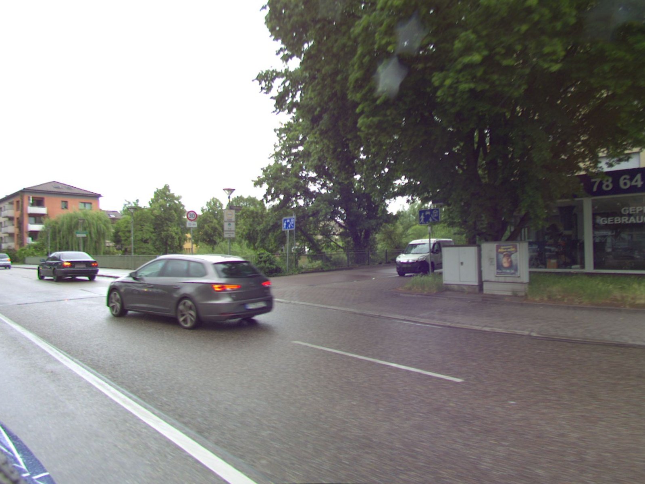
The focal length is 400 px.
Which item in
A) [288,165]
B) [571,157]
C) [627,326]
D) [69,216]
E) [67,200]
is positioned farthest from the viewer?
[67,200]

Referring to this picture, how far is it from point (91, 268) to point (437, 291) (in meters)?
16.0

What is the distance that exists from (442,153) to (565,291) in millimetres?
5003

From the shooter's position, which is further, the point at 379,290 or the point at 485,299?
the point at 379,290

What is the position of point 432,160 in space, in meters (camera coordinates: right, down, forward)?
(3.40, -2.44, 12.34)

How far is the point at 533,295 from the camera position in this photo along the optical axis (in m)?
10.4

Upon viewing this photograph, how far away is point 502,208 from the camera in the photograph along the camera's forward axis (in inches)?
469

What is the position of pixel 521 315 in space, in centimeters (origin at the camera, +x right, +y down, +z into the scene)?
(449, 160, 901)

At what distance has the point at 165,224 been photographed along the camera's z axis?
71.0 metres

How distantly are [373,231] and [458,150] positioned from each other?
18292 millimetres

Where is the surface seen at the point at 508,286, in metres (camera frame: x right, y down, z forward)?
(5.14, 1.18, 11.08)

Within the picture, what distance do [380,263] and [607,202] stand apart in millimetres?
14612

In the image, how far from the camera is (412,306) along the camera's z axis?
1051 cm

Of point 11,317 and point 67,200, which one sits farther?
point 67,200

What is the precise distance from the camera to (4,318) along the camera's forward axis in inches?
364

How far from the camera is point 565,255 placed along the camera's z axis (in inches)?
707

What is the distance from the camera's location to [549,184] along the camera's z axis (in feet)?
35.7

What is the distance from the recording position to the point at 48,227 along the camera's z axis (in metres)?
57.2

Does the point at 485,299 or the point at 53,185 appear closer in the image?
the point at 485,299

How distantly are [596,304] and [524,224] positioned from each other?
3.86 meters

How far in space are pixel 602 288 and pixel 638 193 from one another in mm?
7945

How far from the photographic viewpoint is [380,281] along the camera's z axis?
17.0 metres

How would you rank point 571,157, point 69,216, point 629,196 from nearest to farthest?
point 571,157 → point 629,196 → point 69,216
